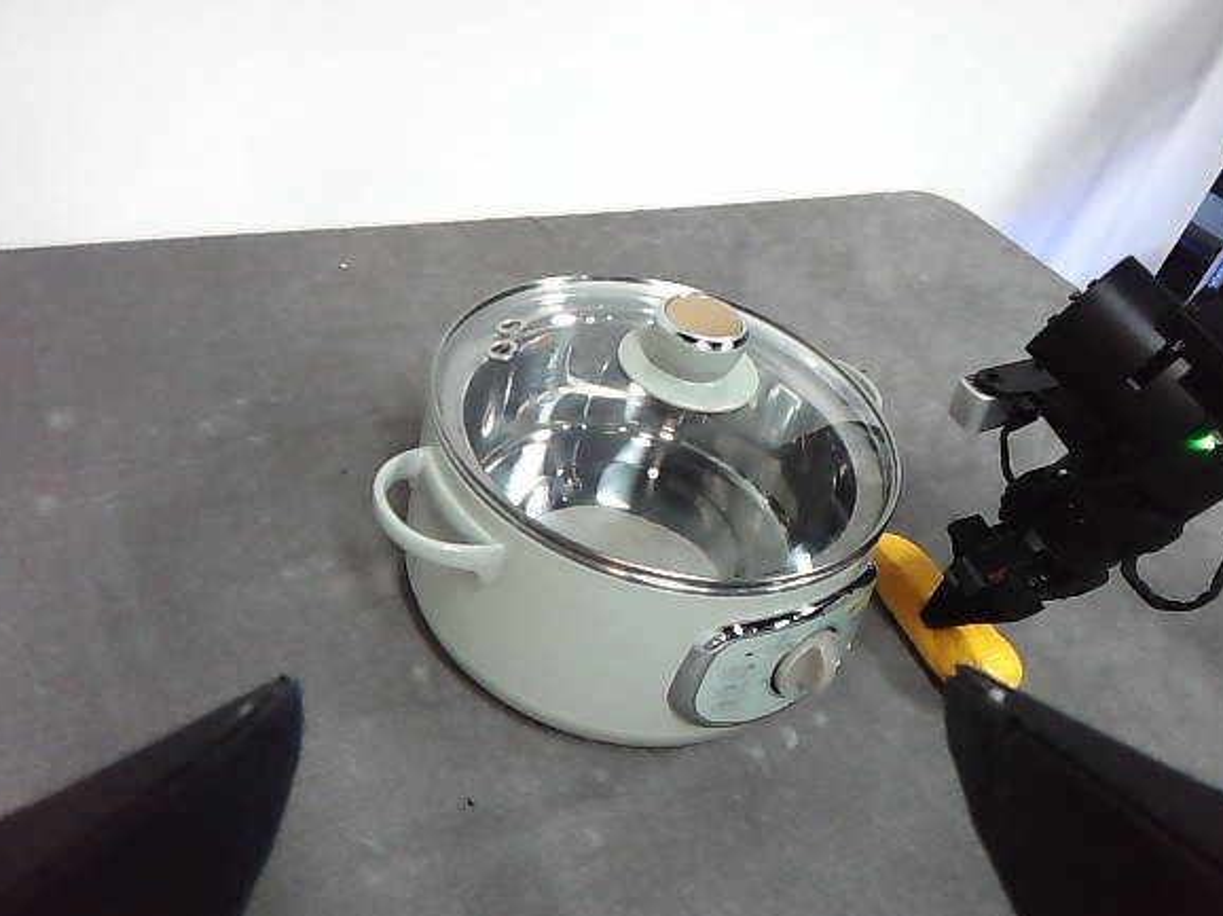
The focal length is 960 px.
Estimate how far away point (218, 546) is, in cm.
53.2
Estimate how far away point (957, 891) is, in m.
0.478
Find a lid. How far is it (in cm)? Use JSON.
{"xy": [648, 464], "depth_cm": 57.4}
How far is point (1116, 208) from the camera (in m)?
1.431
